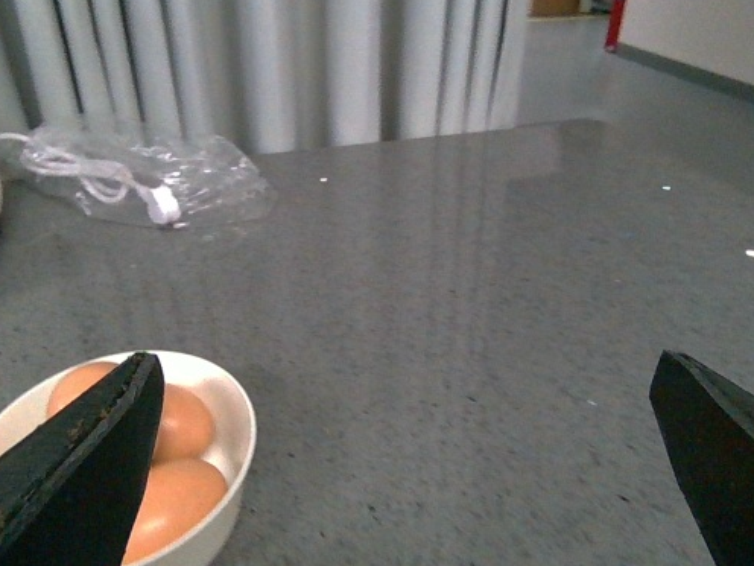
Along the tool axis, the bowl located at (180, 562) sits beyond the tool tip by 5.9 cm.
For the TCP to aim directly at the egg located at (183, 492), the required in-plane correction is 7.3 cm to the left and 13.9 cm down.
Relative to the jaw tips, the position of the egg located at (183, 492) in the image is lower.
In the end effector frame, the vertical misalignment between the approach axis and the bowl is 15.2 cm down.
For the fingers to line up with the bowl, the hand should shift 7.1 cm to the left.
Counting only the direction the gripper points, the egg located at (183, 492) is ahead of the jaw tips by 8.0 cm.
